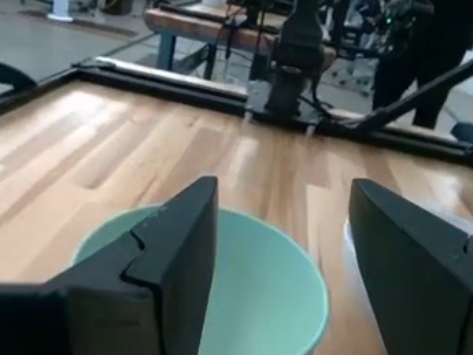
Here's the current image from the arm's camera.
Pointing the TCP at the green bowl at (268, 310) means moving it in the image down.
The along-axis distance from the fingertips to the green bowl works out to 136 mm.
